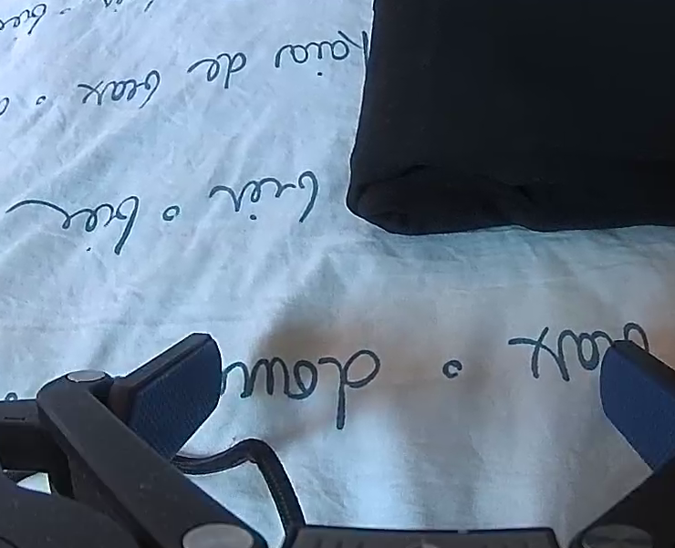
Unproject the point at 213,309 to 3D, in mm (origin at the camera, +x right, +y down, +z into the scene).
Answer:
(-34, 10, 187)

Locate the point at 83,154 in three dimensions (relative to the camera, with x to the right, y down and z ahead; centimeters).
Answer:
(-9.1, -4.0, 22.8)

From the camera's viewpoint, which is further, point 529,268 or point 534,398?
point 529,268

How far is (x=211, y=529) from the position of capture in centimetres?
6.7

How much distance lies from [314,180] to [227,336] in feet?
0.19

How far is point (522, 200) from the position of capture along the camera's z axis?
179 millimetres

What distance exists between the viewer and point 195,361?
13.1 cm

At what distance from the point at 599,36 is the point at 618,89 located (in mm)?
27

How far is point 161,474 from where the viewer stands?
0.08 m

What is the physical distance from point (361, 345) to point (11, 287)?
0.11 meters

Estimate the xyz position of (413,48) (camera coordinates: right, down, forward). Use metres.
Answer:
(0.024, -0.073, 0.210)

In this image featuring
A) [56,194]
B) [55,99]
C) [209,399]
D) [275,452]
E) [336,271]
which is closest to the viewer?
[209,399]

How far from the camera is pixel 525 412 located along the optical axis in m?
0.16

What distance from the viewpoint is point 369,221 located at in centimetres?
19.1

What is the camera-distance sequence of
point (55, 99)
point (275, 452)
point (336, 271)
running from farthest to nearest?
point (55, 99) > point (336, 271) > point (275, 452)

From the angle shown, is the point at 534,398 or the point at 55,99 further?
the point at 55,99

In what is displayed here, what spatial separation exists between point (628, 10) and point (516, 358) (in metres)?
0.13

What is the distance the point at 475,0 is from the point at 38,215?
168mm

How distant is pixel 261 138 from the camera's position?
8.77 inches

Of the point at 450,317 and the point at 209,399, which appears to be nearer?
the point at 209,399

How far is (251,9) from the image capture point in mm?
265

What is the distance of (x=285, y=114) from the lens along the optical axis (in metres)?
0.23

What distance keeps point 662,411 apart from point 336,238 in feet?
0.37
